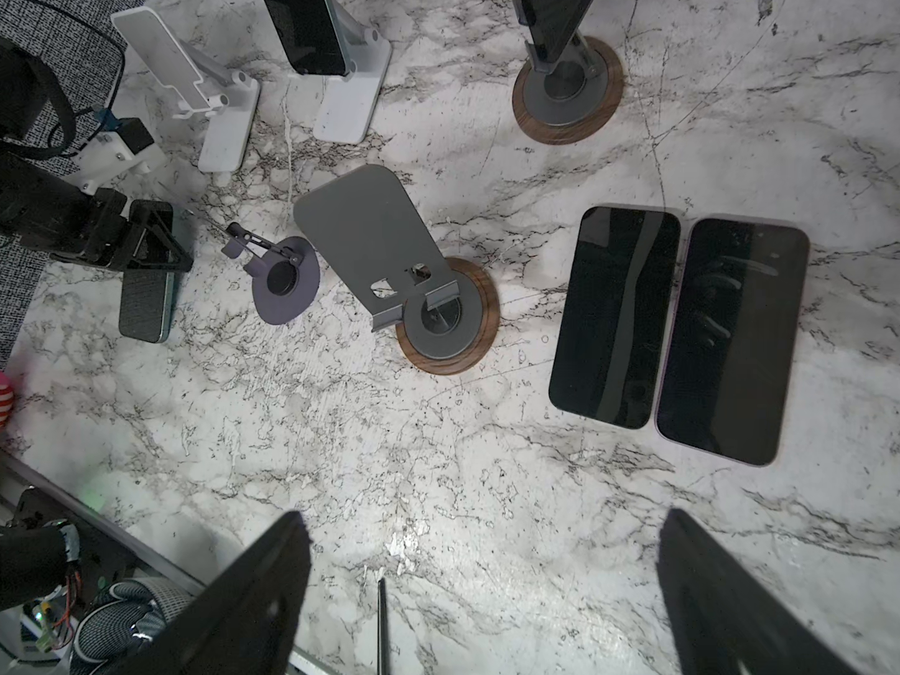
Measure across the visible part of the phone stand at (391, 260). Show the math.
Actual size: about 16.8 cm
Edge pixels: (322, 186), (481, 357)
Size in the image = sqrt((481 - 322)^2 + (357 - 186)^2) = 233 px
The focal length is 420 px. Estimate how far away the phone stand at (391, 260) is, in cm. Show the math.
Depth = focal length * actual size / size in the image = 420 * 16.8 / 233 = 30.3 cm
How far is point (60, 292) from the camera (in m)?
0.561
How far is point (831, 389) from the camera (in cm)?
26.2
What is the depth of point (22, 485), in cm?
50.5
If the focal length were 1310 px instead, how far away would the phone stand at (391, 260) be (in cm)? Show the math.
Depth = focal length * actual size / size in the image = 1310 * 16.8 / 233 = 94.5 cm
